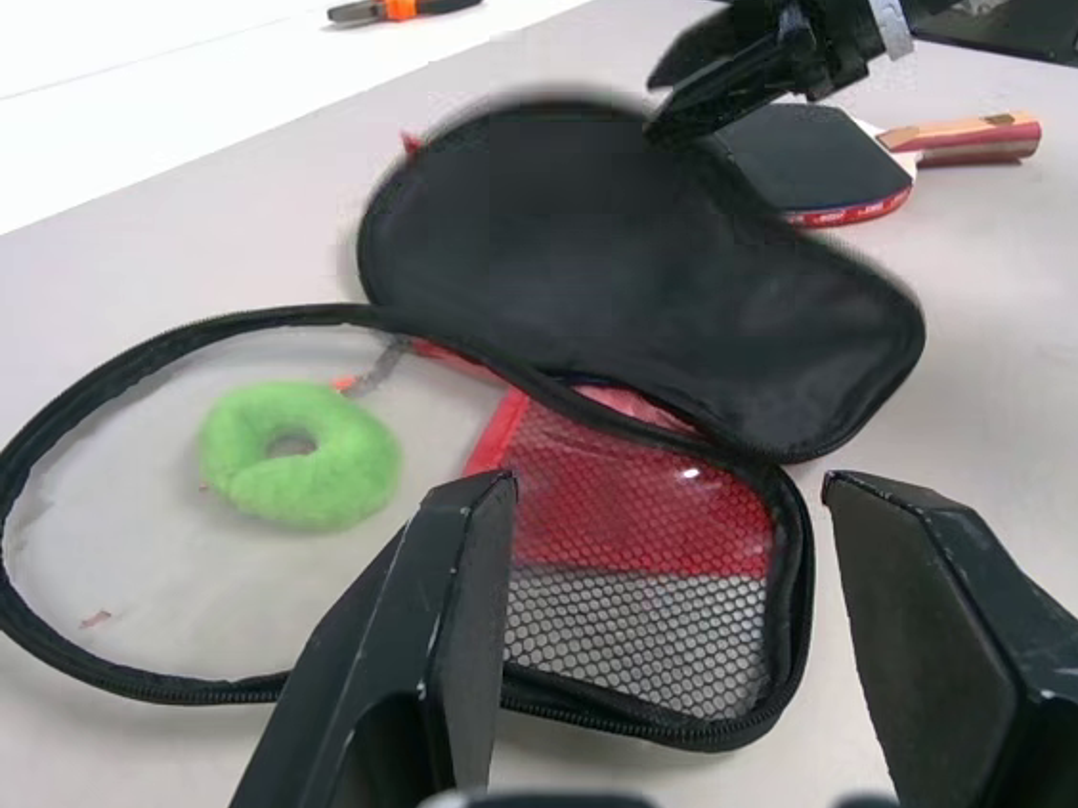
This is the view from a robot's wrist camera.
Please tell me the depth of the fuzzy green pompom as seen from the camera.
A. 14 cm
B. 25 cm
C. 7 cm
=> B.
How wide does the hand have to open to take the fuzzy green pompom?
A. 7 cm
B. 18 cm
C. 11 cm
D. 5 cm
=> A.
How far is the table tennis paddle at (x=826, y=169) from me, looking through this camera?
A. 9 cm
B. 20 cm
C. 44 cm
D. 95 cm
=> C.
